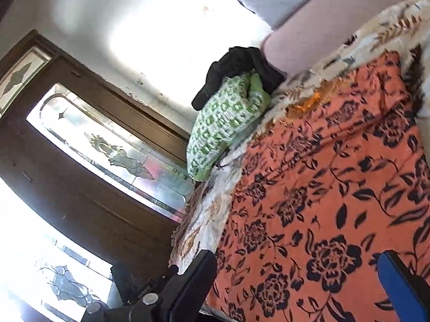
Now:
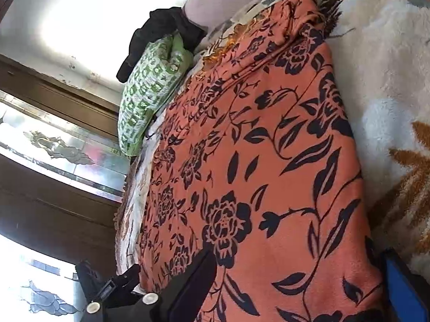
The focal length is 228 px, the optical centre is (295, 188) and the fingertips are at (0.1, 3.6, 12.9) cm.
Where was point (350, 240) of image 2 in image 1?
out of view
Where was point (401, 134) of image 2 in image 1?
out of view
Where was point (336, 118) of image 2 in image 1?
out of view
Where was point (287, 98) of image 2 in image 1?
[388, 168]
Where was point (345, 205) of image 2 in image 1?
out of view
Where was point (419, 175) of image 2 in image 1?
out of view
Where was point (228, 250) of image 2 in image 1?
[336, 279]
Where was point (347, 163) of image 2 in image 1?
out of view
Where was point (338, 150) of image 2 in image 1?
out of view
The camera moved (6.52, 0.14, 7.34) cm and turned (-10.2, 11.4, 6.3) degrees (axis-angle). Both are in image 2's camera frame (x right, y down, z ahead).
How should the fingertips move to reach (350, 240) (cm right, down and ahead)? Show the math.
In image 1: out of view, so can't triangulate
Depth by eye ≈ 11.4 cm
Right of the camera ≈ 2.9 cm
Down from the camera ≈ 2.7 cm
From the fingertips = (right, down, depth) − fingertips = (2.9, 2.7, 11.4) − (0.1, 3.6, 12.9) = (2.8, -0.9, -1.5) cm
Between the fingers? maybe
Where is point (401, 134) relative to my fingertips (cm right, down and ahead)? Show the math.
In image 1: out of view, so can't triangulate
Depth by eye ≈ 12.3 cm
Right of the camera ≈ 6.3 cm
Down from the camera ≈ -3.2 cm
From the fingertips = (right, down, depth) − fingertips = (6.3, -3.2, 12.3) − (0.1, 3.6, 12.9) = (6.2, -6.8, -0.6) cm
Between the fingers? no
